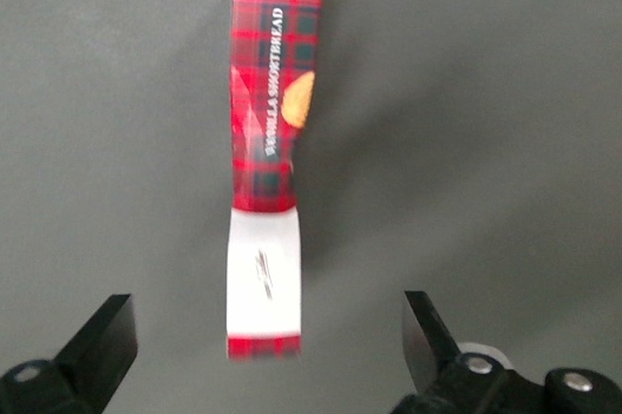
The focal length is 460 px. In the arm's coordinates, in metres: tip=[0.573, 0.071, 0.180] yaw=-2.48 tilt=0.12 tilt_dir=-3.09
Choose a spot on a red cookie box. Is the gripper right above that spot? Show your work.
Red cookie box: pixel (272, 120)
Going straight down, the gripper lands at: (261, 223)
Error right in the picture ≈ 0.006 m
Error up in the picture ≈ 0.052 m
Picture right, in the arm's axes = (cos(yaw), sin(yaw)) = (cos(-2.48), sin(-2.48)) = (-0.789, -0.614)
Picture up, in the arm's axes = (-sin(yaw), cos(yaw)) = (0.614, -0.789)
Move = error right * picture right + error up * picture up = 0.006 * (-0.789, -0.614) + 0.052 * (0.614, -0.789) = (0.027, -0.045) m
Goal = tip + move = (0.573, 0.071) + (0.027, -0.045) = (0.600, 0.026) m
Distance to move = sqrt(0.027^2 + (-0.045)^2) = 0.052 m
Lined up (within 0.02 m)? 0.052 >= 0.02, so no
